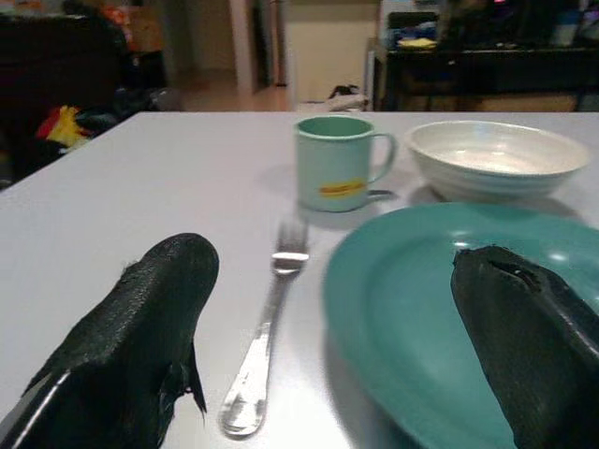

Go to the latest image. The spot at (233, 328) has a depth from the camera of 238 millimeters.
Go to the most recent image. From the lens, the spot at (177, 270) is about 78 millimeters away.
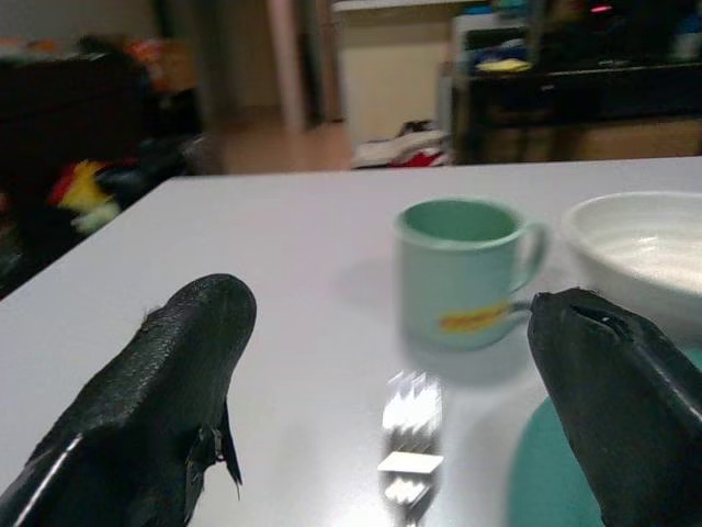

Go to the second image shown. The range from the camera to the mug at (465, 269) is 262 millimeters.
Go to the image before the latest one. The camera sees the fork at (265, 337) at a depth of 229 millimeters.
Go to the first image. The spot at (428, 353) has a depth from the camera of 210 millimeters.
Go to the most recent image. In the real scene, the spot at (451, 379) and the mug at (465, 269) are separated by 68 millimeters, point to point.
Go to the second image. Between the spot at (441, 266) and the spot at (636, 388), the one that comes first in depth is the spot at (636, 388).
